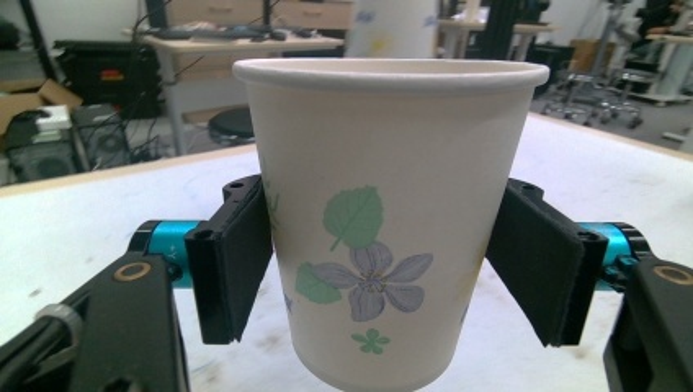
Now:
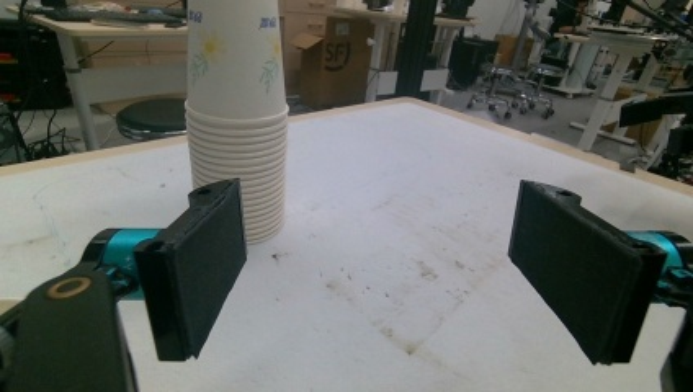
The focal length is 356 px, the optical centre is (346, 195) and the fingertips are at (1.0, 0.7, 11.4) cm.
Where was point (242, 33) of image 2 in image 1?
[407, 32]
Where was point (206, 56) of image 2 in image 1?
[373, 54]
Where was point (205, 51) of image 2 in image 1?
[371, 49]
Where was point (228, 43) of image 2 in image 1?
[394, 41]
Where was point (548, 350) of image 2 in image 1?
out of view
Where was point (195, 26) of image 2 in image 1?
[365, 27]
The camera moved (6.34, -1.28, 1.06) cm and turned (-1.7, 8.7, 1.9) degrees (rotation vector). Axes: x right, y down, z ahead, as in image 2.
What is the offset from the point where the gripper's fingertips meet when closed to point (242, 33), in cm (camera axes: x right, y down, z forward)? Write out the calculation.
Same point in image 1: (407, 32)
Lens distortion: small
With the camera's turn undone = (407, 32) rotated by (1.7, -8.7, -1.9) degrees = (347, 20)
Shift in x = 347 - 242 = 105 px
Pixels from centre = 347 - 346 = 1 px
Depth = (focal length × move right - pixels from centre × move ahead) / shift = (356 × 6.34 - 1 × 1.06) / 105 = (2257.04 - 1.06) / 105 = 2255.98 / 105 = 21.5 cm
Right of the camera = (x - centre x) × depth / focal length = (242 - 346) × 21.5 / 356 = -6.3 cm
Down from the camera = (y - centre y) × depth / focal length = (33 - 195) × 21.5 / 356 = -9.8 cm
From the fingertips = (right, down, depth) - fingertips = (-6.3, -9.8, 21.5) - (1.0, 0.7, 11.4) = (-7.3, -10.5, 10.1) cm
Between the fingers? no
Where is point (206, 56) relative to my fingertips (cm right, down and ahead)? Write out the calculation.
Same point in image 1: (373, 54)
Lens distortion: small
With the camera's turn undone = (373, 54) rotated by (1.7, -8.7, -1.9) degrees = (314, 42)
Shift in x = 314 - 206 = 108 px
Pixels from centre = 314 - 346 = -32 px
Depth = (focal length × move right - pixels from centre × move ahead) / shift = (356 × 6.34 - (-32) × 1.06) / 108 = (2257.04 - (-33.92)) / 108 = 2290.96 / 108 = 21.2 cm
Right of the camera = (x - centre x) × depth / focal length = (206 - 346) × 21.2 / 356 = -8.3 cm
Down from the camera = (y - centre y) × depth / focal length = (56 - 195) × 21.2 / 356 = -8.3 cm
From the fingertips = (right, down, depth) - fingertips = (-8.3, -8.3, 21.2) - (1.0, 0.7, 11.4) = (-9.3, -9.0, 9.8) cm
Between the fingers? no
